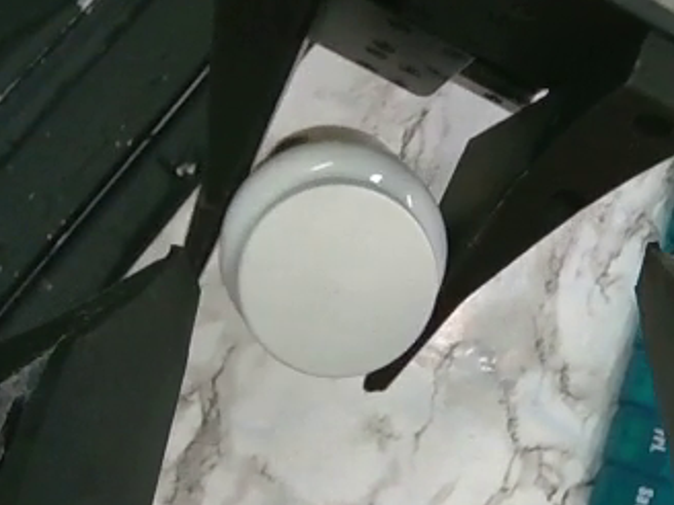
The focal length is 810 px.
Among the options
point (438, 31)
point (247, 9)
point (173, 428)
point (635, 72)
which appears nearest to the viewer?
point (635, 72)

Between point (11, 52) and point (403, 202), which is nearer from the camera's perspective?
point (403, 202)

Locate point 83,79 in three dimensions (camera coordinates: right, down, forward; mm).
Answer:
(-122, -85, 405)

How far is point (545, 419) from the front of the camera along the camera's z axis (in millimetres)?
399

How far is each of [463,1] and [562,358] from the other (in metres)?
0.28

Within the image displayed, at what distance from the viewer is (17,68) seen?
401mm

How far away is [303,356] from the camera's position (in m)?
0.16

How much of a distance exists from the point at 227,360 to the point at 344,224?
252mm

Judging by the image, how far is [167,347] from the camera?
0.14 metres

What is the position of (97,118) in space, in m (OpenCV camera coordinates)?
(-0.115, -0.066, 0.404)

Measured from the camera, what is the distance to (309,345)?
0.521ft

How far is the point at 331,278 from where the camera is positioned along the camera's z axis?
156mm

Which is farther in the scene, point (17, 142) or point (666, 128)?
point (17, 142)

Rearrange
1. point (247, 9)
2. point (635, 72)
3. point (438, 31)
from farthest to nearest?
point (438, 31), point (247, 9), point (635, 72)

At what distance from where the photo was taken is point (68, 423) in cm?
10.8

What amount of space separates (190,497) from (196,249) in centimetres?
21.9

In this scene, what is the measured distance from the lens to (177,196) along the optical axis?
404 millimetres

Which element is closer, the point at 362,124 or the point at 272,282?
the point at 272,282

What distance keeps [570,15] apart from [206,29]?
296 millimetres

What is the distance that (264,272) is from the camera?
15.6 cm

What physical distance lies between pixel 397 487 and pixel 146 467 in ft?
0.90

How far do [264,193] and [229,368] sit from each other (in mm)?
242

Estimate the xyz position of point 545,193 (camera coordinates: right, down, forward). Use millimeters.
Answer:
(45, -13, 171)
